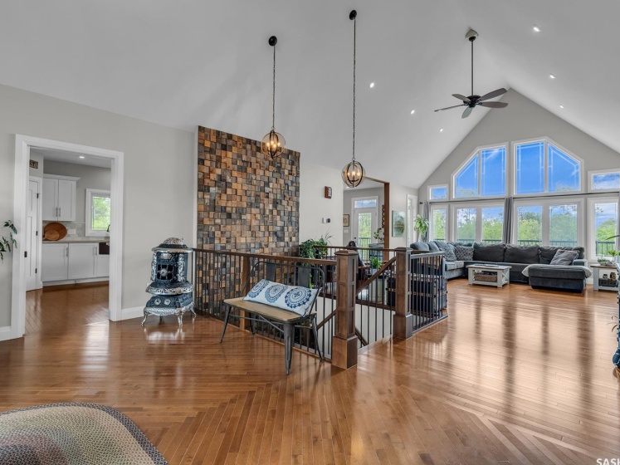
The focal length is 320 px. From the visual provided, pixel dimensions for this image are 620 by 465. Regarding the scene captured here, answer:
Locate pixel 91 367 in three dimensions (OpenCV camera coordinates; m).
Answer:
(-1.91, 1.18, 2.84)

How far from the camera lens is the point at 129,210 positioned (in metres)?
4.40

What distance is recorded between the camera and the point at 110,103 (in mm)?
4111

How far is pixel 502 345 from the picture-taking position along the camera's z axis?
349 centimetres

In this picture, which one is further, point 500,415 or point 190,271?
point 190,271

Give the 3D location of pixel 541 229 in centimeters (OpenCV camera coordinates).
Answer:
(653, -8, 907)

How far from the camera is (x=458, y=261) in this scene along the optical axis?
29.9 ft

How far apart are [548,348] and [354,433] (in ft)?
8.73

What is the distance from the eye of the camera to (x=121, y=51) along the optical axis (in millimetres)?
3622

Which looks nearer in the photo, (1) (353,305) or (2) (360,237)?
(1) (353,305)

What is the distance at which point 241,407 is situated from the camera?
2.22m

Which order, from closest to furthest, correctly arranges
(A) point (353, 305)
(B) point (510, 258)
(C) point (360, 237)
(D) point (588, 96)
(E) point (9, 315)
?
(A) point (353, 305) < (E) point (9, 315) < (D) point (588, 96) < (B) point (510, 258) < (C) point (360, 237)

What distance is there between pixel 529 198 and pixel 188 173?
9.15 metres

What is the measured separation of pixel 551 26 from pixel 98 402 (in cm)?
619

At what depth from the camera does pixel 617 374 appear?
8.97ft

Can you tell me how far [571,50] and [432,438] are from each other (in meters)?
5.18

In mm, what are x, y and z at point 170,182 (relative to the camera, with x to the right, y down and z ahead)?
(-2075, -747, 4827)

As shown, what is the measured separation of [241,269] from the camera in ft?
14.7

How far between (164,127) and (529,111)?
31.5 feet

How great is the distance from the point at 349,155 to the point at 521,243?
5.98m

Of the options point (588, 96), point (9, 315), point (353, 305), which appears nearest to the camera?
point (353, 305)

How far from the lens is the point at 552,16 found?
3.85 metres
